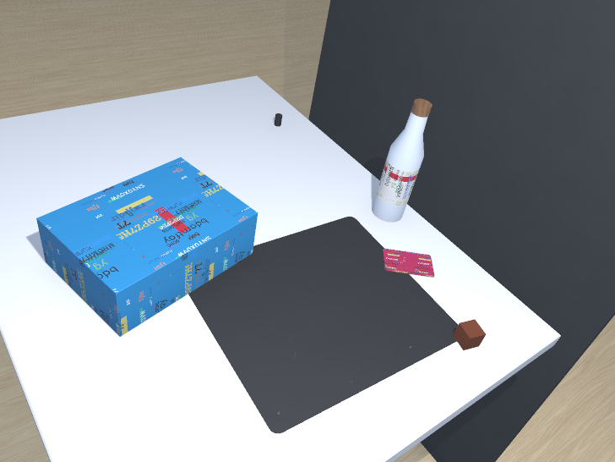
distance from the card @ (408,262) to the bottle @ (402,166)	16.5cm
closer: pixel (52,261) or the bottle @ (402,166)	pixel (52,261)
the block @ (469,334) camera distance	80.3cm
